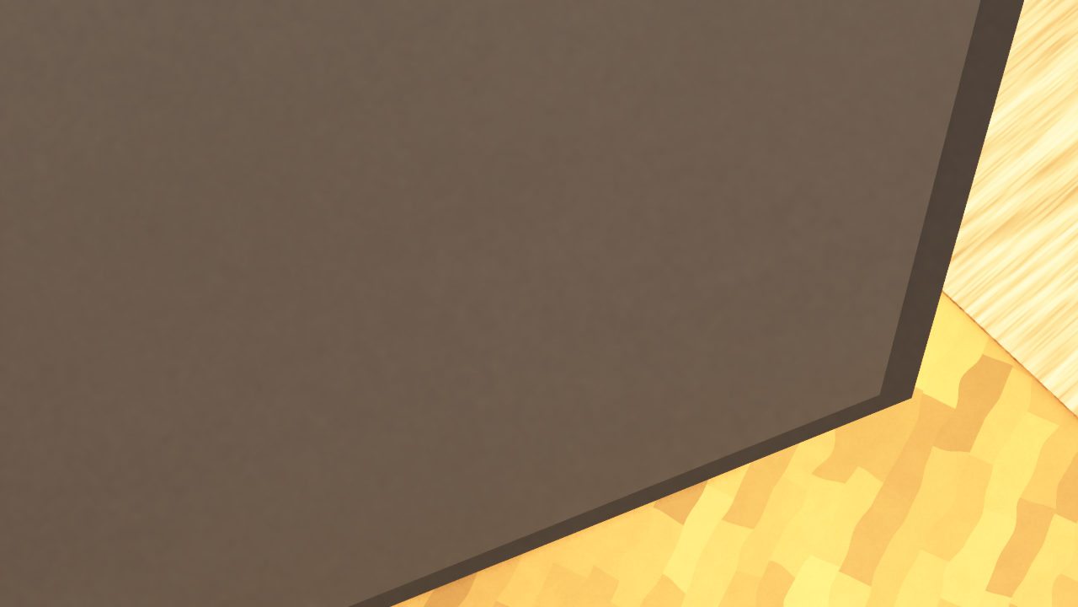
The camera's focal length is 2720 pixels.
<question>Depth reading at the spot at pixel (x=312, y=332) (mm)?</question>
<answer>431</answer>
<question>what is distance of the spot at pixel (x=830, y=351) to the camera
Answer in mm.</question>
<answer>531</answer>
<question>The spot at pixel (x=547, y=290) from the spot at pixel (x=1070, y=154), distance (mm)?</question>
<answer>302</answer>
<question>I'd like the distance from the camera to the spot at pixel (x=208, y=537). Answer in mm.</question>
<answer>486</answer>
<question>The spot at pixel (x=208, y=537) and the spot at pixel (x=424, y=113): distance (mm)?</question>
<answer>130</answer>
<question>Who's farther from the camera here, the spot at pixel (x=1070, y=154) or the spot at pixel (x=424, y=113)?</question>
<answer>spot at pixel (x=1070, y=154)</answer>
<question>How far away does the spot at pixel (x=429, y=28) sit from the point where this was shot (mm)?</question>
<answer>365</answer>
